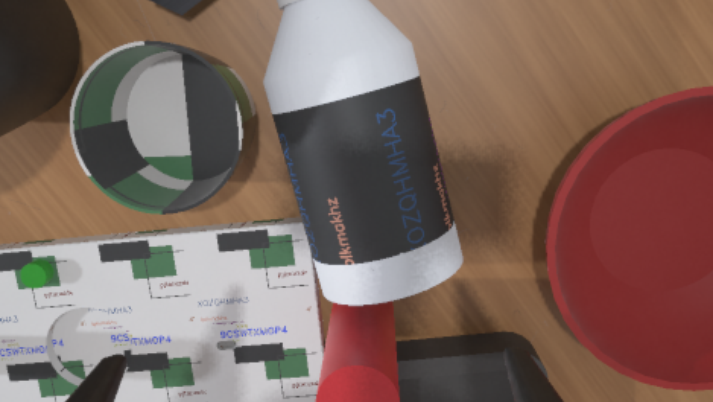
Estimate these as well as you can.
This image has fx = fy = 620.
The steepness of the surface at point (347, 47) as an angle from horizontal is 35 deg.
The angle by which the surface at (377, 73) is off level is 29 deg.
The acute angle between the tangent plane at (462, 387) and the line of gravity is 90 deg.
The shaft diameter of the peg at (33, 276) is 0.4 inches.
